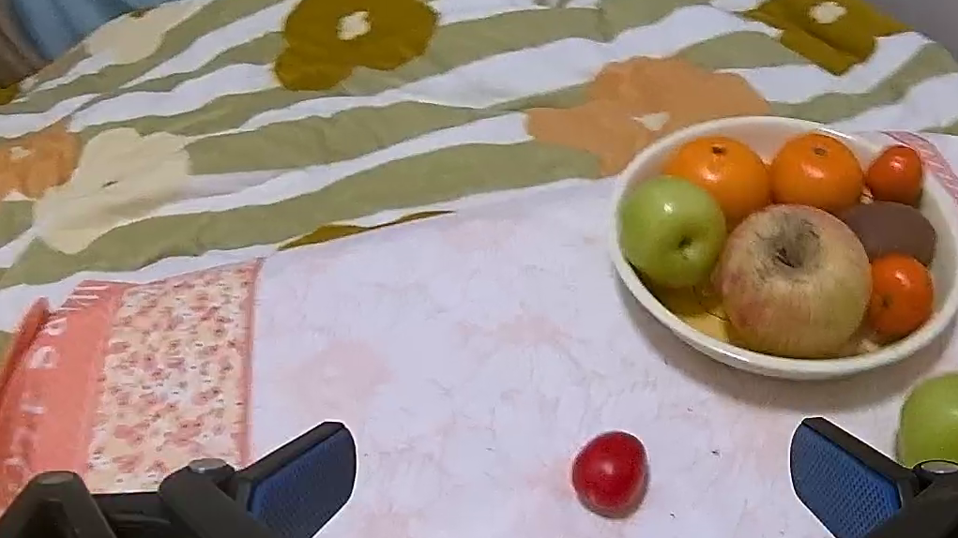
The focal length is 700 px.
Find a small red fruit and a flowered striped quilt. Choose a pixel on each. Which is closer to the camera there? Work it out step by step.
Small red fruit: pixel (610, 474), depth ≈ 28.0 cm
Flowered striped quilt: pixel (397, 88), depth ≈ 86.4 cm
Depths: 28.0 < 86.4
Closer: small red fruit
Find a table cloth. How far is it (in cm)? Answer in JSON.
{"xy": [444, 351], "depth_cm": 35.7}
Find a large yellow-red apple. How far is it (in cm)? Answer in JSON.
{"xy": [796, 280], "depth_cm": 29.4}
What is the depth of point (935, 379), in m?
0.276
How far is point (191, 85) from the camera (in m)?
0.914
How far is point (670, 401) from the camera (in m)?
0.328
